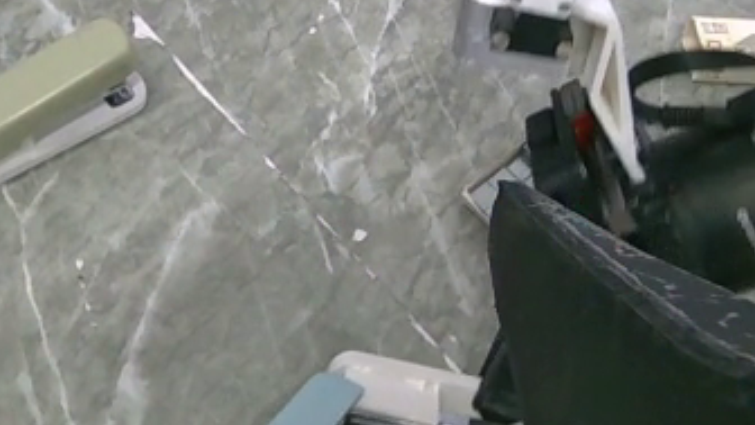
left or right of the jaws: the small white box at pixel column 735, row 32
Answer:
right
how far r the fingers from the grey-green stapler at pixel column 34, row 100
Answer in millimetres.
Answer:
264
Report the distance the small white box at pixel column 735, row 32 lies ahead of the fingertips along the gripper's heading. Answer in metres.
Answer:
0.237
